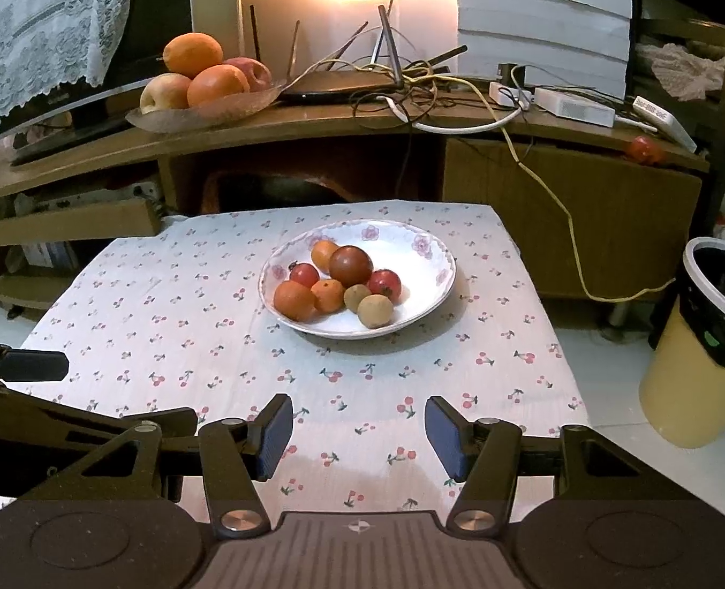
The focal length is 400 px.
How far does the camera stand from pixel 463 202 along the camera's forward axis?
1.714 ft

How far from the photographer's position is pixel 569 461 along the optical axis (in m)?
0.068

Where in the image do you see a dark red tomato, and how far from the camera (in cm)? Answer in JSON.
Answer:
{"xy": [350, 265], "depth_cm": 35.5}

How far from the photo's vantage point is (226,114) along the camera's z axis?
1.497ft

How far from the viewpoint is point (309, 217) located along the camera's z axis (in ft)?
1.687

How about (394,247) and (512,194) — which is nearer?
(394,247)

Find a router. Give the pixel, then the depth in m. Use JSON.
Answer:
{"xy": [359, 86], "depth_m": 0.547}

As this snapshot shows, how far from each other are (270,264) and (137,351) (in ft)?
0.511

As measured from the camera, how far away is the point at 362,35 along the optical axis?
27.82 inches

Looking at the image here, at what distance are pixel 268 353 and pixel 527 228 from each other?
39.6cm

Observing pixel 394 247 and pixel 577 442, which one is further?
pixel 394 247

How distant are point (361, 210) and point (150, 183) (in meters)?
0.326

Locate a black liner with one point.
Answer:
(723,338)

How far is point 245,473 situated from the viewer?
0.228 feet

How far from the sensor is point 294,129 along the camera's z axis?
0.467m

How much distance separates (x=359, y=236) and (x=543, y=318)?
209 mm

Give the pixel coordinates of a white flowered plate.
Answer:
(428, 300)

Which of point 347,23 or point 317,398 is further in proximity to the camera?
point 347,23

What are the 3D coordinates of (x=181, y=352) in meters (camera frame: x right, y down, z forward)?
(-0.164, 0.052, 0.331)

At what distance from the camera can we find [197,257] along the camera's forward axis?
18.04 inches

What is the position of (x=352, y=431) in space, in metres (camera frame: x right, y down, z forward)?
(-0.007, 0.093, 0.259)
